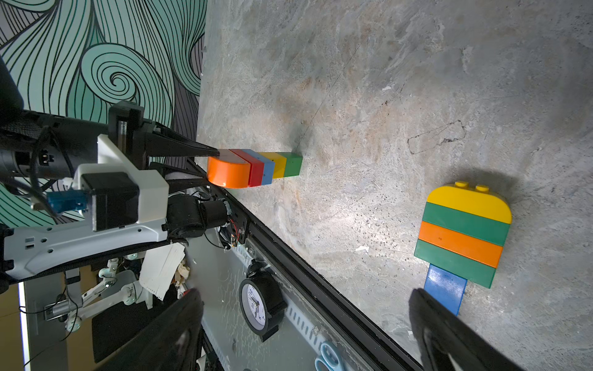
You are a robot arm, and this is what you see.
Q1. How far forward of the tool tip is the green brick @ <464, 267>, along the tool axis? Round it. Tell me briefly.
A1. Still 8 cm.

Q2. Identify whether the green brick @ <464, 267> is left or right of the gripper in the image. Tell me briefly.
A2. Easy: right.

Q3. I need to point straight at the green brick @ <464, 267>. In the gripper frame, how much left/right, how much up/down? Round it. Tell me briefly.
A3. Shift 15 cm right and 7 cm down.

